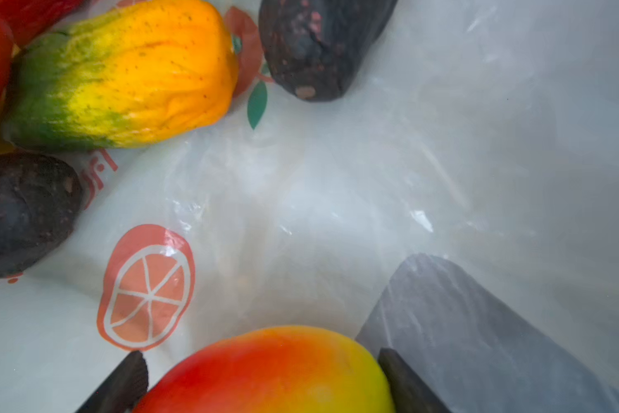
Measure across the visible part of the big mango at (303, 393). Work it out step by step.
Actual size ~ 6.4 cm
Edges: (146, 393), (390, 393)
Size in pixels = 390 - 146 = 244 px
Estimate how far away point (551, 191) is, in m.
0.097
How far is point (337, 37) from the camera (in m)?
0.084
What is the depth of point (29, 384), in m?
0.146
